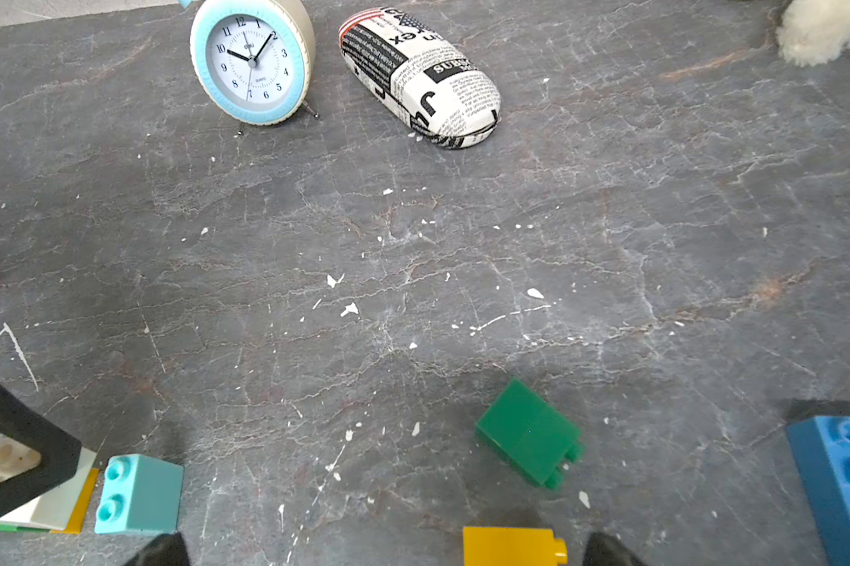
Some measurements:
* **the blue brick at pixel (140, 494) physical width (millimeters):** 37
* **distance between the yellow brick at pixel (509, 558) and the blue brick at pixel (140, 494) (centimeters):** 17
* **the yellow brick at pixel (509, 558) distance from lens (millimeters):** 179
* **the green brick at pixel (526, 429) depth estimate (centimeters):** 20
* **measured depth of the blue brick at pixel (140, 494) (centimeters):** 20
